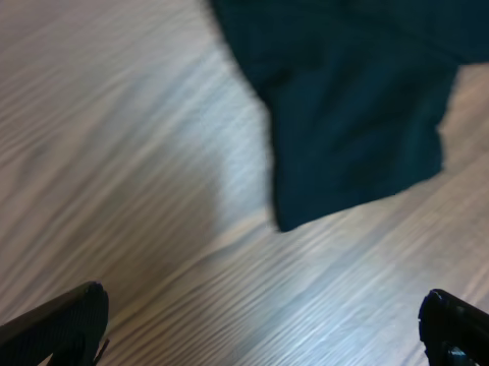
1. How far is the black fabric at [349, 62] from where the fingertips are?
around 0.209 metres
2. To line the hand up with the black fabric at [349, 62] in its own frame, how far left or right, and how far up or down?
right: 0.064 metres / up: 0.045 metres
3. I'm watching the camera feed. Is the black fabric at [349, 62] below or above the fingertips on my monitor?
above
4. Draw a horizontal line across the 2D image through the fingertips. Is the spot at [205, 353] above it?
no
